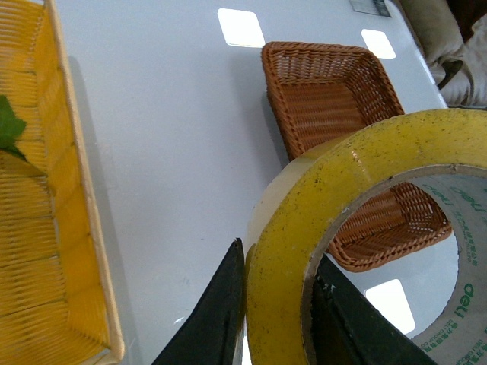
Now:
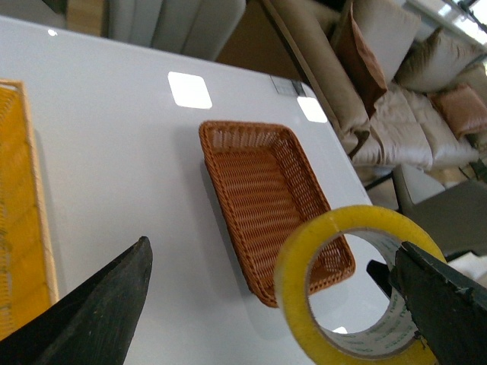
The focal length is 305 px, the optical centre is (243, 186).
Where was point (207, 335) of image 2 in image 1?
hidden
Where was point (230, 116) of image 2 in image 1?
[297, 40]
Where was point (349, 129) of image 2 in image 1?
[437, 59]
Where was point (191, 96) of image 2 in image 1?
[250, 15]
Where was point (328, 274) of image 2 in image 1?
[414, 233]
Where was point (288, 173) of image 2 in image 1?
[368, 110]
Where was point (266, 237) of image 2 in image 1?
hidden
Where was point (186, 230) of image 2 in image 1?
[246, 175]
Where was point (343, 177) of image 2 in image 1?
hidden
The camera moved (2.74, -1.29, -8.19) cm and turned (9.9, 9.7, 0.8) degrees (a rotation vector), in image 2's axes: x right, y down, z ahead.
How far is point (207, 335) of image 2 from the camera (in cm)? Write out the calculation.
Match in image 1: hidden, so can't triangulate
Depth ≈ 43.4 cm
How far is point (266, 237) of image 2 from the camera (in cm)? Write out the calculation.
Match in image 1: hidden, so can't triangulate
Depth ≈ 56.1 cm
